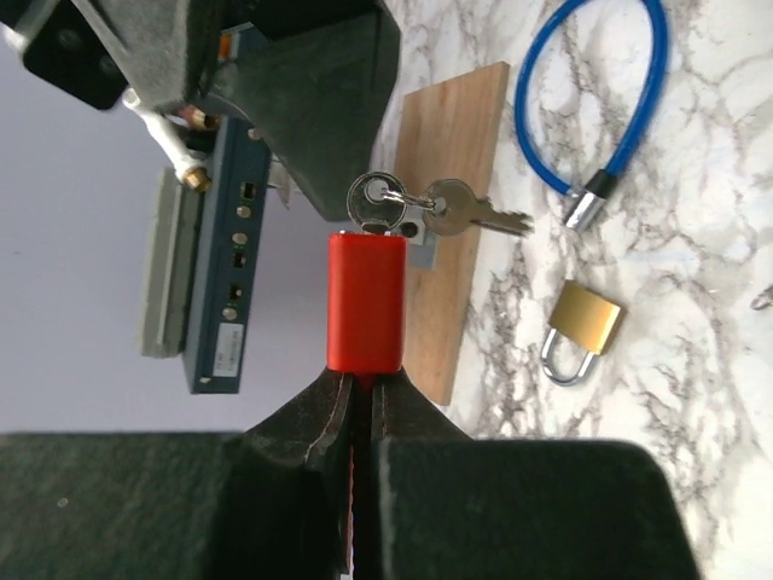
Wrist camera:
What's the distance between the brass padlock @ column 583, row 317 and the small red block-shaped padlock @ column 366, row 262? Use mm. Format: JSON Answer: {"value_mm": 400}
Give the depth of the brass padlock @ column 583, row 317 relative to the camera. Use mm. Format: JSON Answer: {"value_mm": 451}
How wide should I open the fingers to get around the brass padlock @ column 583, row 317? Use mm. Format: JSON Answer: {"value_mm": 62}
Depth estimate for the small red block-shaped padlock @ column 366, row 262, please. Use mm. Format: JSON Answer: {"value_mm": 101}
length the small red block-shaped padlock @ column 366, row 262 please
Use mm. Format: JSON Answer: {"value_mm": 31}
